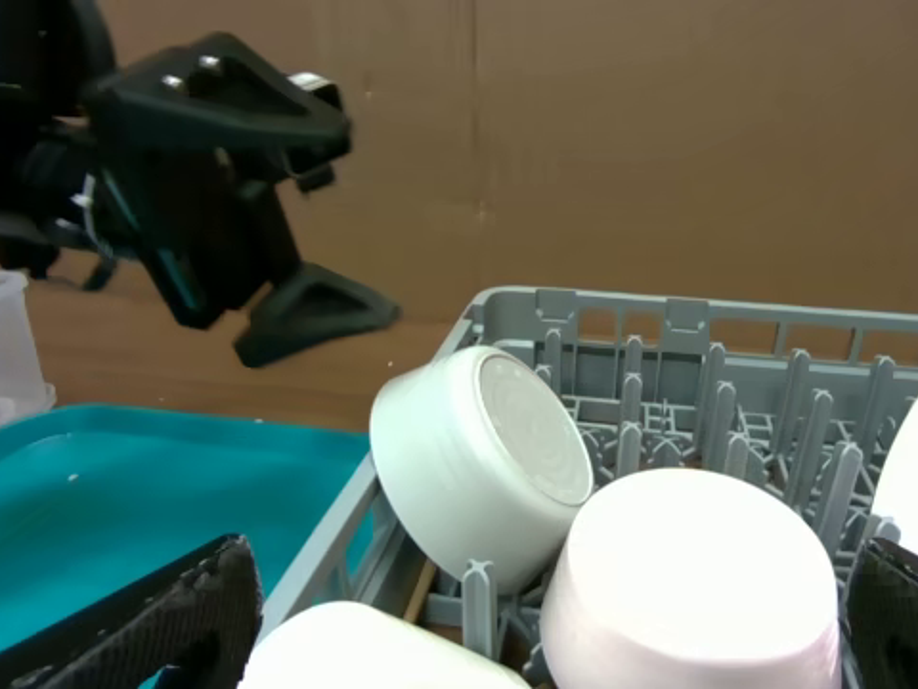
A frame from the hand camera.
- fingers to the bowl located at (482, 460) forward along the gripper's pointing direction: 4.7 in.
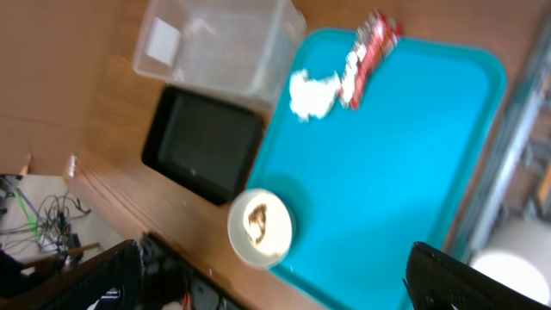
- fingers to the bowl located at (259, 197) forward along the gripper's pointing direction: 13.2 in.
